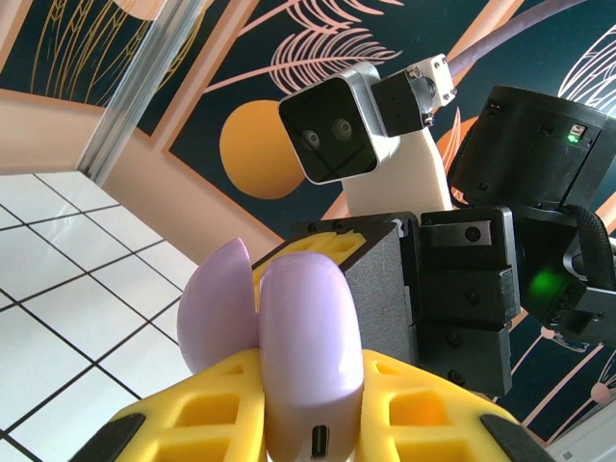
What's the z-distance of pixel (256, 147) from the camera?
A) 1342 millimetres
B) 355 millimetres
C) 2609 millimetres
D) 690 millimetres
D
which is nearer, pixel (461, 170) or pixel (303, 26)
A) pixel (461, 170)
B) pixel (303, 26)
A
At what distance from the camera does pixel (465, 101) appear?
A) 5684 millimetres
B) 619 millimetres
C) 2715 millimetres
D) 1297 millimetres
B
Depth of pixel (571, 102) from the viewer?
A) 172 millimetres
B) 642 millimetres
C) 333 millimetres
A
